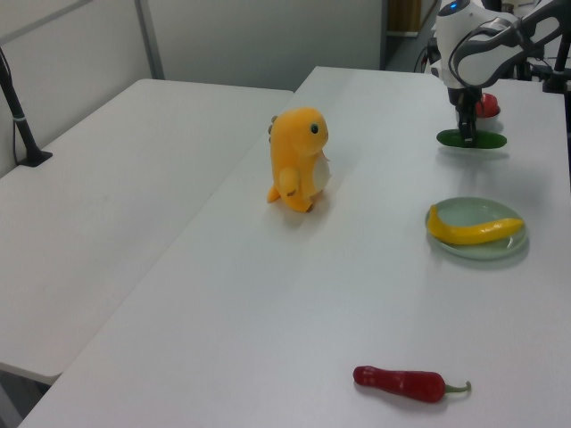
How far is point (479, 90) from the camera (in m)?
1.262
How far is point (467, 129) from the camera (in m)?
1.291
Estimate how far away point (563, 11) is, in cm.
94.2
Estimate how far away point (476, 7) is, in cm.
113.8
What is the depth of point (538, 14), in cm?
96.8
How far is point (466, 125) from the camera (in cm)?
127.9
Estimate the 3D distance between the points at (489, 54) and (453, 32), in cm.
13.1
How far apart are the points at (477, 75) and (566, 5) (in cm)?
19.6
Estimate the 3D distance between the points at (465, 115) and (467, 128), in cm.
3.2
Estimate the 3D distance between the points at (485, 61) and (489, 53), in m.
0.018
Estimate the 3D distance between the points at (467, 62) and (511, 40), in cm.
9.2
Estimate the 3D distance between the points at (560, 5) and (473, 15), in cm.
21.3
